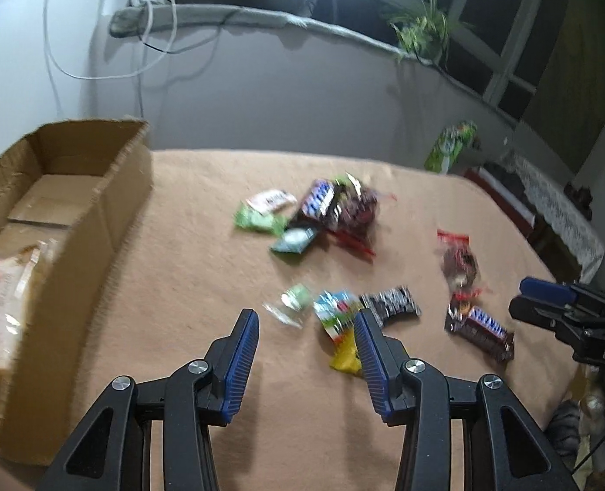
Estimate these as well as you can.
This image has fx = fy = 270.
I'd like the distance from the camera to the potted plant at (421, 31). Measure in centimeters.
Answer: Around 49.8 centimeters.
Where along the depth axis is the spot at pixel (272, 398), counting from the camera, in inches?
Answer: 5.1 inches, roughly.
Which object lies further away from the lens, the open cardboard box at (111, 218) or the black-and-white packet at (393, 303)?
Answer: The more distant is the black-and-white packet.
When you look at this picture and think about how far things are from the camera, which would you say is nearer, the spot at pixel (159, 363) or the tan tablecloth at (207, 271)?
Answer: Going with the spot at pixel (159, 363).
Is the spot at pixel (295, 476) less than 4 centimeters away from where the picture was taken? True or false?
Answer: false
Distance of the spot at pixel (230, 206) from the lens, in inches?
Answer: Depth: 9.1 inches.
